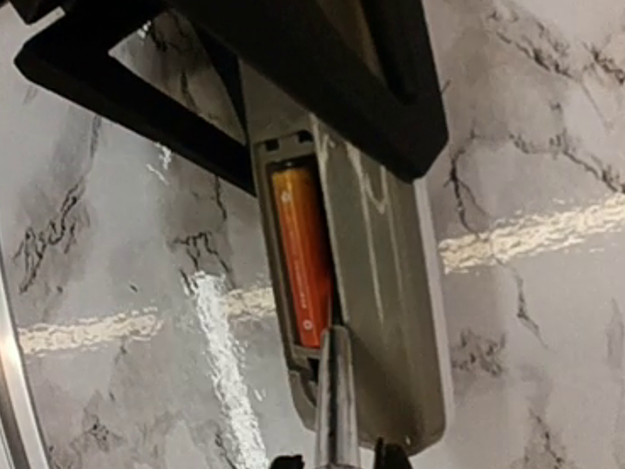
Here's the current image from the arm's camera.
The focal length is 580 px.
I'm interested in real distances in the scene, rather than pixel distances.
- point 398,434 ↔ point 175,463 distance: 0.08 metres
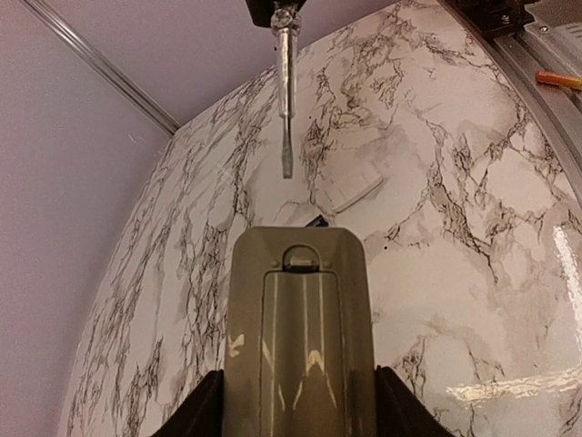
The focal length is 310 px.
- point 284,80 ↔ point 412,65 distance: 0.28 metres
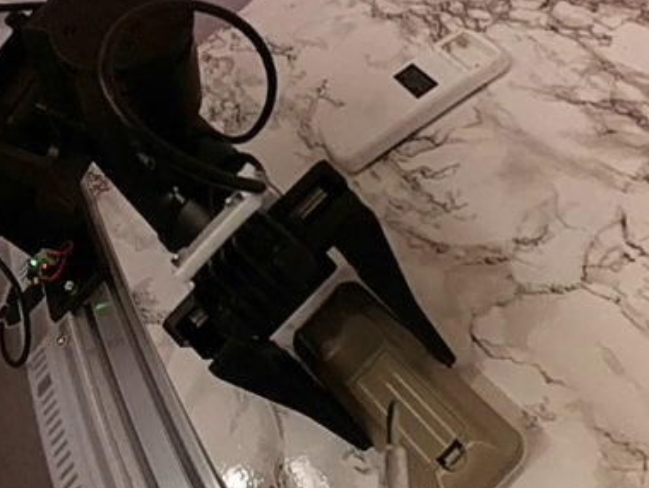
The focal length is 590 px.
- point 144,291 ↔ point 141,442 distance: 0.12 metres
